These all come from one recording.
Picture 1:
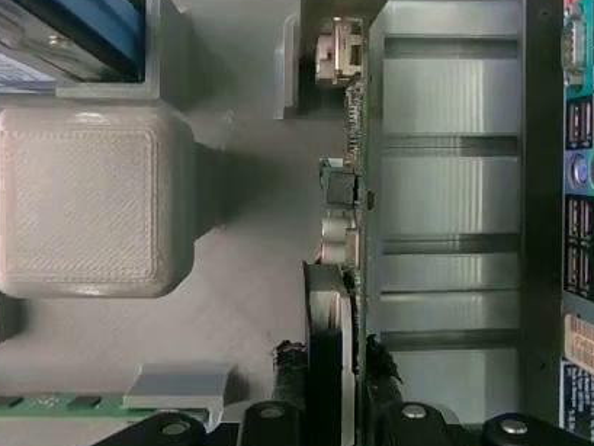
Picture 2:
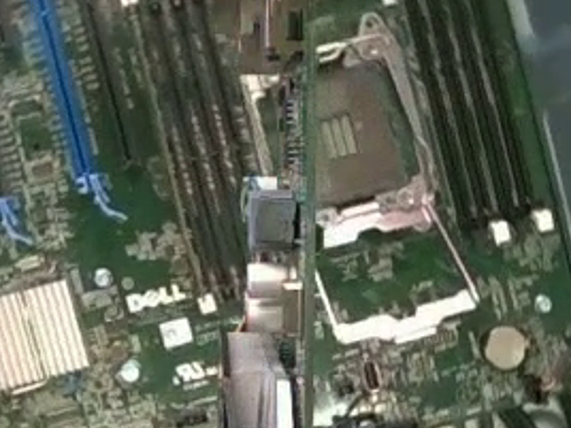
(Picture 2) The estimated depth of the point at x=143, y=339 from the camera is 15.0 inches.
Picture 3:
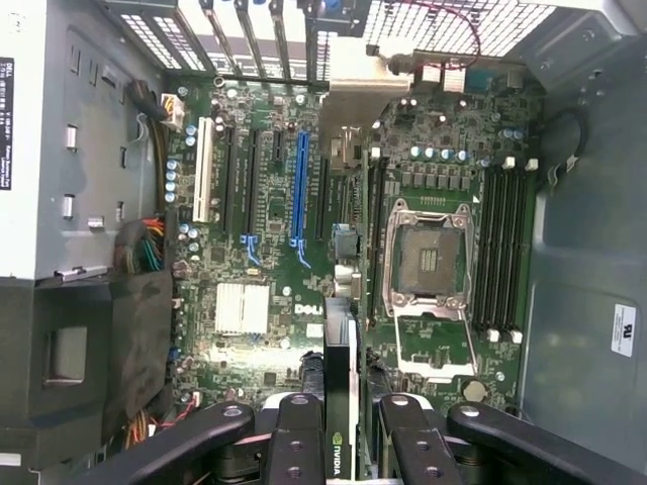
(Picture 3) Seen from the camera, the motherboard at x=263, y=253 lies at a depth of 13.5 inches.
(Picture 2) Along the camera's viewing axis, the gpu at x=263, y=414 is 5.5 inches out.
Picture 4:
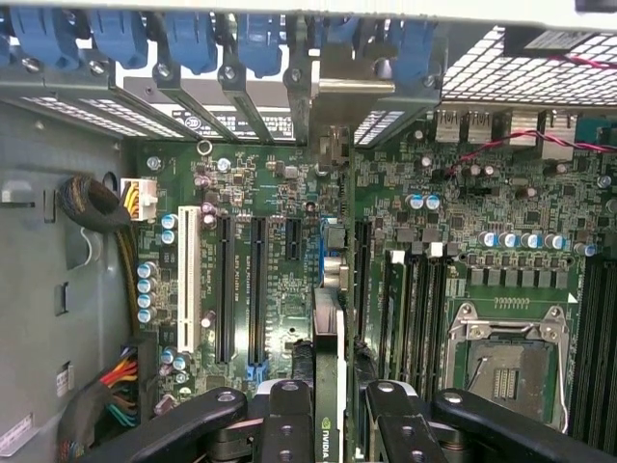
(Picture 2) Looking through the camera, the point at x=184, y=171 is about 15.0 inches away.
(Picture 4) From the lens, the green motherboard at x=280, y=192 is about 8.9 inches away.
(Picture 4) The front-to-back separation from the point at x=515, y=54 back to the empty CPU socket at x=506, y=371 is 5.4 inches.
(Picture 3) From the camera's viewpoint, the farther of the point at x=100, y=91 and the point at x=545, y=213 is the point at x=545, y=213.
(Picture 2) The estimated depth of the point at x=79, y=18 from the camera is 14.8 inches.
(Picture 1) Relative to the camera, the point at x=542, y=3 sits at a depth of 8.2 inches.
